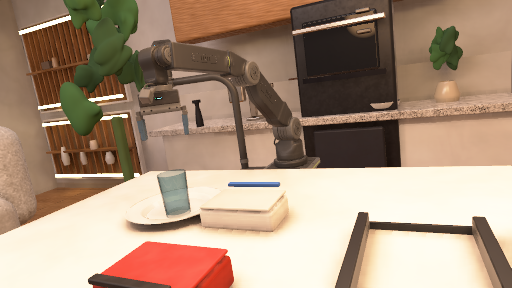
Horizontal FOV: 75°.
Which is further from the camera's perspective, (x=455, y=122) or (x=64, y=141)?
(x=64, y=141)

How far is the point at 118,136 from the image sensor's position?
209.6 centimetres

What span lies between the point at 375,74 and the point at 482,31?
1.147 m

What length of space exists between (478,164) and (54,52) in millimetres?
5115

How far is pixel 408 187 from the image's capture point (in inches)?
33.07

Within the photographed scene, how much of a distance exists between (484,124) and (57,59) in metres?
5.052

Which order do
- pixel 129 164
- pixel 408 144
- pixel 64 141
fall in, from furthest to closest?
pixel 64 141 → pixel 408 144 → pixel 129 164

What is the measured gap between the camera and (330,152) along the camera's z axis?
2.654 m

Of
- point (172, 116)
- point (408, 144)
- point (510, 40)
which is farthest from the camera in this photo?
point (172, 116)

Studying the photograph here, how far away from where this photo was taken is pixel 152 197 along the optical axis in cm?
97.8

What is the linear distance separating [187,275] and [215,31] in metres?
2.854

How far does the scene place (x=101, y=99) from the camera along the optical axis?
4.393 m

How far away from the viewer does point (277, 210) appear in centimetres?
71.1

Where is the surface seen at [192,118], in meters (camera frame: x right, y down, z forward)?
(-0.723, -0.290, 3.780)

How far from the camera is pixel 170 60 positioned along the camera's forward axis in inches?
30.87

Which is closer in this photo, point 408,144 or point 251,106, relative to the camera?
point 408,144

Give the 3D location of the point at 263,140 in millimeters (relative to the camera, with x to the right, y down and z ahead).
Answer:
(67, -31, 2970)

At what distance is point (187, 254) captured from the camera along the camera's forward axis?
52.6cm

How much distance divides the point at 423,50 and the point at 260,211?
2872 millimetres

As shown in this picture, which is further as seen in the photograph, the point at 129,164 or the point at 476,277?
the point at 129,164

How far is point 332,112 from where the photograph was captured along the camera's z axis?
2628mm

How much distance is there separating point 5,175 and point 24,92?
3.830m

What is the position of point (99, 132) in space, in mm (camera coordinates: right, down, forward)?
(-2180, -160, 4627)
